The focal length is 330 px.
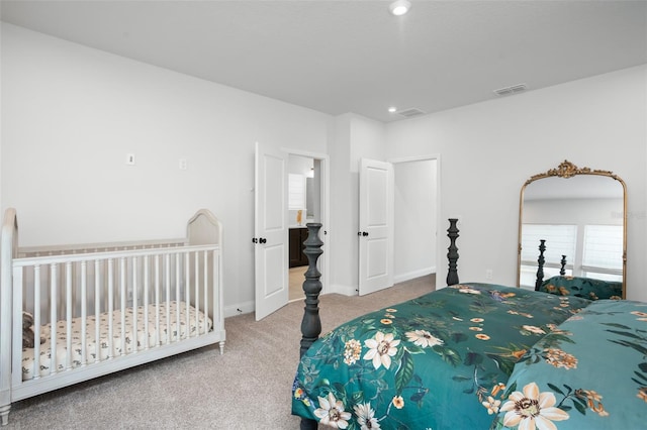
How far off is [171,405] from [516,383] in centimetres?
195

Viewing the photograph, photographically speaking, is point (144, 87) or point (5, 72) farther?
point (144, 87)

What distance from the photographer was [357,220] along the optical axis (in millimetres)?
4762

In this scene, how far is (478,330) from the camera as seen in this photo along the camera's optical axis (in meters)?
1.41

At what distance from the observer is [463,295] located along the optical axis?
199 cm

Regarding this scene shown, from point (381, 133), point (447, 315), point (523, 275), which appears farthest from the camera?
point (381, 133)

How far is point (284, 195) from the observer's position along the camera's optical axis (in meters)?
4.03

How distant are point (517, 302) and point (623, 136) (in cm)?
263

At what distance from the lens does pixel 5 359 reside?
182 cm

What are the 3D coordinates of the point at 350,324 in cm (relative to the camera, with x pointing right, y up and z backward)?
(13, -52, -156)

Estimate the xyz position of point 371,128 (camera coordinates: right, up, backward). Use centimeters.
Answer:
(73, 131, -496)

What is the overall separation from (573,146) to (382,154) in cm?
242

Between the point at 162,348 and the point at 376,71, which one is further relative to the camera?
the point at 376,71

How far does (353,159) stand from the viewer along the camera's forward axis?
4.68 m

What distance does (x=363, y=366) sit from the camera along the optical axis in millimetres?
1333

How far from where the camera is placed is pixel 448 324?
1489 millimetres

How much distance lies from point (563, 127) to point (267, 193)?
131 inches

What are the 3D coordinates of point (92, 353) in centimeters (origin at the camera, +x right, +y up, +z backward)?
(-152, -91, -216)

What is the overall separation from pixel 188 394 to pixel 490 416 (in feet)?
6.11

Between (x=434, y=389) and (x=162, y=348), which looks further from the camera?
(x=162, y=348)

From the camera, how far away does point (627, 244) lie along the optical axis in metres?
3.19

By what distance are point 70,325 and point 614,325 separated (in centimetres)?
282

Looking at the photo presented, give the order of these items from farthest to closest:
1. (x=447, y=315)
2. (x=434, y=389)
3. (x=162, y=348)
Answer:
(x=162, y=348), (x=447, y=315), (x=434, y=389)
